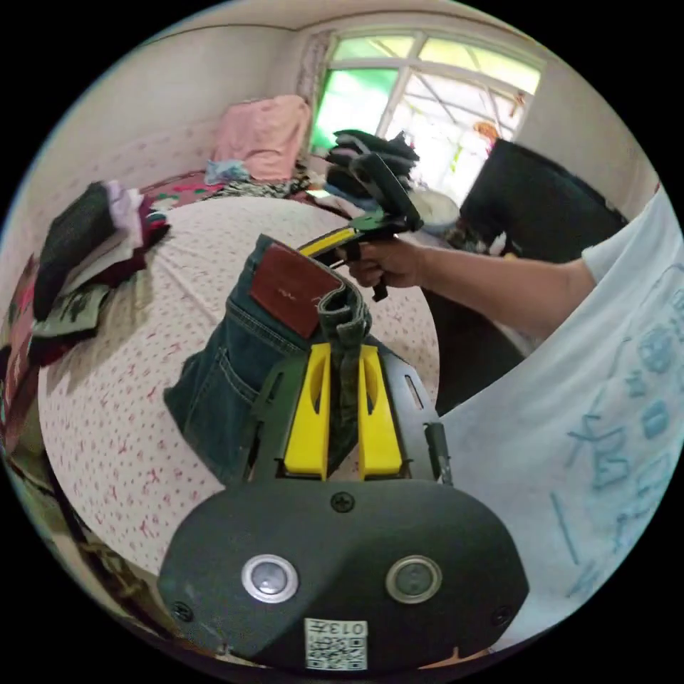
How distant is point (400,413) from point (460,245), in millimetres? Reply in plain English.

Straight-line distance, point (460,245) to point (400,413): 1362 millimetres.

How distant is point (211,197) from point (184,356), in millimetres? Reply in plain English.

Straight-line distance, point (184,356) to point (211,197): 1230 millimetres.

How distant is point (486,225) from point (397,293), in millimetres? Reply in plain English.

Straight-line distance, point (397,293) to point (486,225): 934 millimetres.

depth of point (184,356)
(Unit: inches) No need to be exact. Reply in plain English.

The estimated depth of point (184,356) from the camera is 14 inches.

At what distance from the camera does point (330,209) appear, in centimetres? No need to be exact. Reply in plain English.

Along the camera's viewing axis, point (330,209) is 93 centimetres out.

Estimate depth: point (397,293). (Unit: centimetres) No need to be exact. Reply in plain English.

Point (397,293) sits 63 centimetres from the camera.

